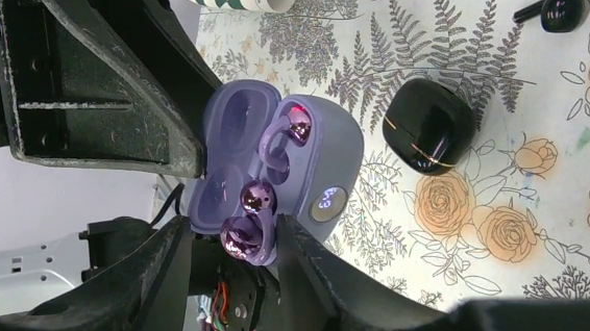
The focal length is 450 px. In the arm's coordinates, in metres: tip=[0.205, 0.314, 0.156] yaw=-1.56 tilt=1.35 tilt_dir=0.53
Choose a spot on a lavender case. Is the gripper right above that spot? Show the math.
Lavender case: pixel (313, 191)
Going straight down, the gripper lands at: (526, 225)
Offset right in the picture ≈ 0.014 m, after correcting for the viewing angle (in raw pixels, the point is left of the landing spot)
Offset up in the picture ≈ 0.012 m
Picture right, in the arm's axes = (cos(yaw), sin(yaw)) = (cos(-1.56), sin(-1.56)) = (0.011, -1.000)
Picture up, in the arm's axes = (-sin(yaw), cos(yaw)) = (1.000, 0.011)
Move = offset right * picture right + offset up * picture up = 0.014 * (0.011, -1.000) + 0.012 * (1.000, 0.011) = (0.012, -0.014) m
Target = tip + move = (0.205, 0.314) + (0.012, -0.014) = (0.217, 0.300) m
Distance to move = sqrt(0.012^2 + (-0.014)^2) = 0.018 m
Lined up (within 0.02 m)? 0.018 < 0.02, so yes
